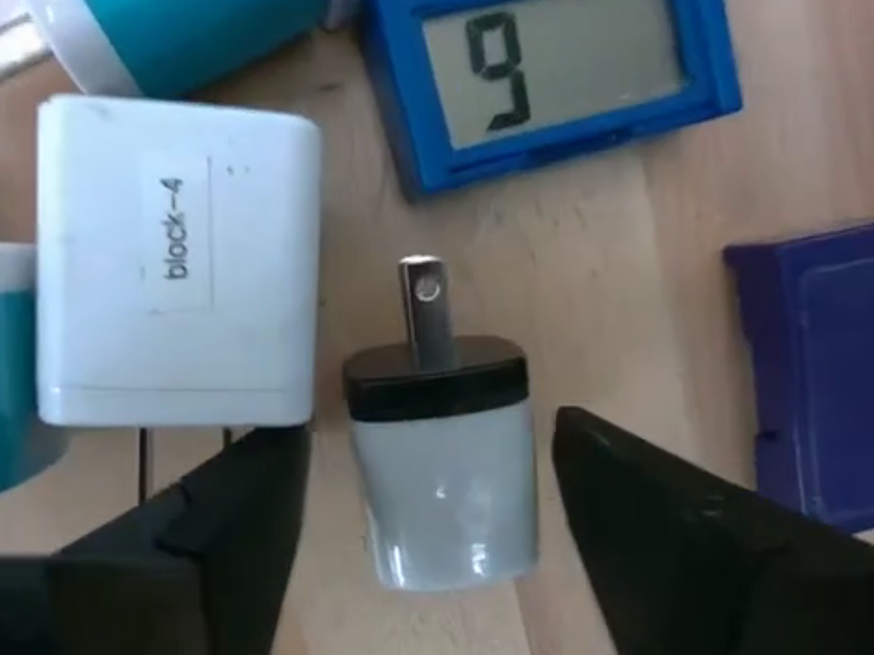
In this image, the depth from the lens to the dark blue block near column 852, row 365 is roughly 11.9 cm.
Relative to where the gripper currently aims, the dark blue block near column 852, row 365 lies 8.3 cm to the right and 0.7 cm up.
